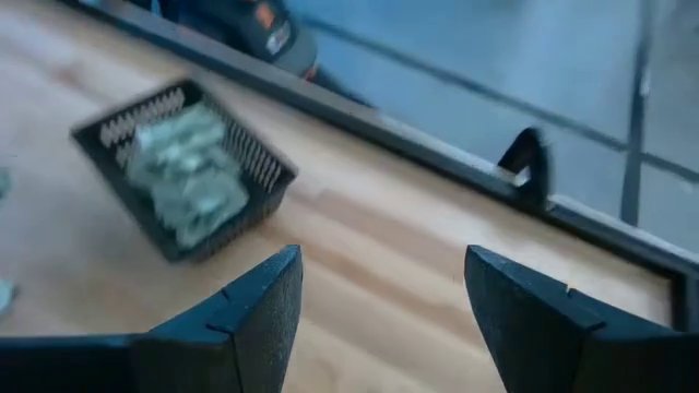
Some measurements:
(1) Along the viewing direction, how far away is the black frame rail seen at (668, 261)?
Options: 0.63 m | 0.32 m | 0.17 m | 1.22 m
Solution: 0.32 m
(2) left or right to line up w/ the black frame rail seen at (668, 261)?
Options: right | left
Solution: right
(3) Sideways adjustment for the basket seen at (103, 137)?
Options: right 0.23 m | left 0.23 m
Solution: left 0.23 m
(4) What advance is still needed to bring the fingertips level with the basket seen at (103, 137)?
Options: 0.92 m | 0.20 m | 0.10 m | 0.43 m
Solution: 0.20 m
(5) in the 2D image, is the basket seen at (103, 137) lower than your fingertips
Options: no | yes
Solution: no
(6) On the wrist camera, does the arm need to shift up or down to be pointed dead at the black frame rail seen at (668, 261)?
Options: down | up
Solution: down
